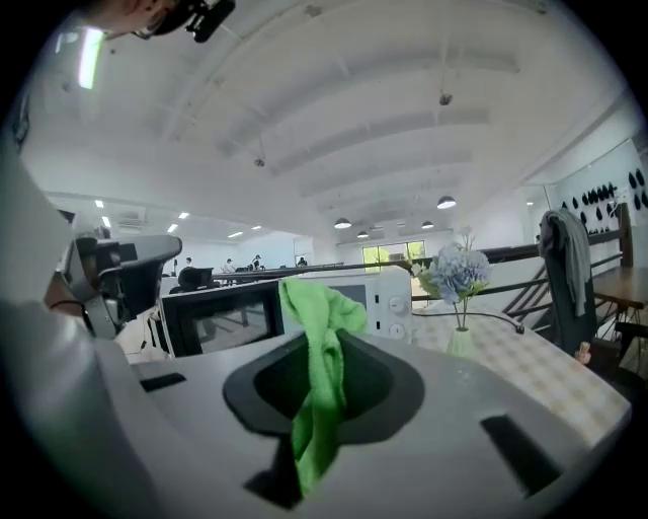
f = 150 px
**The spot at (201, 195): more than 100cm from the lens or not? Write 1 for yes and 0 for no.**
1

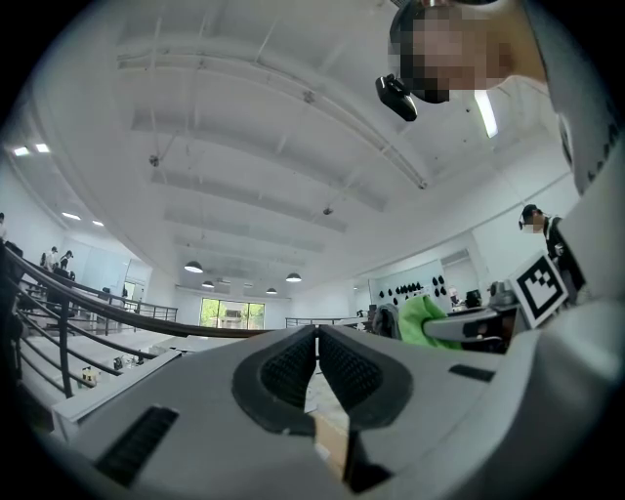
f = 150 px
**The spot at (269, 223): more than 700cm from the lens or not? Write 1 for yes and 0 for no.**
0

